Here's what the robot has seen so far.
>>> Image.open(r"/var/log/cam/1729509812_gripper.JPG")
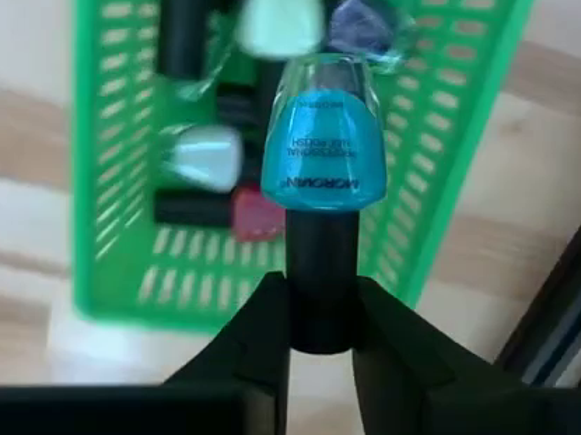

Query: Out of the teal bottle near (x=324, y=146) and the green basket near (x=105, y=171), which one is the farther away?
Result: The more distant is the green basket.
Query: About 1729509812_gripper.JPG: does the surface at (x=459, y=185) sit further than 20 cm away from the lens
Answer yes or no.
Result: No
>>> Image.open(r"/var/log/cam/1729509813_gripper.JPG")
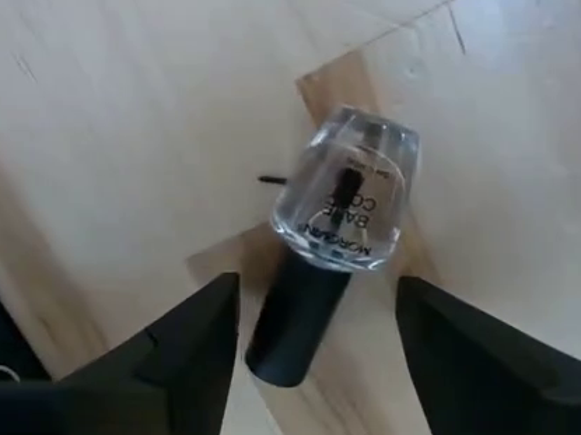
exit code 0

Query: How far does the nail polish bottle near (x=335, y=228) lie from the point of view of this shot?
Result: Around 8.6 cm.
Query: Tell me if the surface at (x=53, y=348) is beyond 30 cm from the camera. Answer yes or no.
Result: No
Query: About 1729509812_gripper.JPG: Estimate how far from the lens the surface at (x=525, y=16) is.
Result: About 11.6 cm from the camera.
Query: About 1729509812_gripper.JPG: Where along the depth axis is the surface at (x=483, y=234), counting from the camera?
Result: Looks like 21.3 cm.
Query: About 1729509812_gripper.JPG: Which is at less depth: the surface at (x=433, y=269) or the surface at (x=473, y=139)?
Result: It looks like the surface at (x=473, y=139) is nearer.
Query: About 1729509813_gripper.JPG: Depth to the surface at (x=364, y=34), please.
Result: About 8.9 cm from the camera.
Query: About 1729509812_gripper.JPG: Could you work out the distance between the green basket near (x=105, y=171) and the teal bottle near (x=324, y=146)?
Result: About 8.5 cm apart.
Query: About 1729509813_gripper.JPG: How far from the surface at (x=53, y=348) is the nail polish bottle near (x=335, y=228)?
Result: Approximately 8.3 cm.
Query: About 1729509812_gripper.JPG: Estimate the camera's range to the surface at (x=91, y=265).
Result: It's roughly 14.6 cm from the lens.
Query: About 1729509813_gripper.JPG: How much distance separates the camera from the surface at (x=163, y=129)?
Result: About 9.9 cm from the camera.
